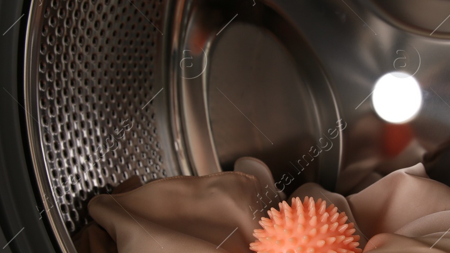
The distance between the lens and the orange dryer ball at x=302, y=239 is 0.420 meters.
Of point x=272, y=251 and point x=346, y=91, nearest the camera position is point x=272, y=251.
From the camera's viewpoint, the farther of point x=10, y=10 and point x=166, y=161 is point x=166, y=161.
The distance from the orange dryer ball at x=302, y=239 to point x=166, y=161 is 0.214 meters.
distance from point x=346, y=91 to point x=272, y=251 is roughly 0.237 meters
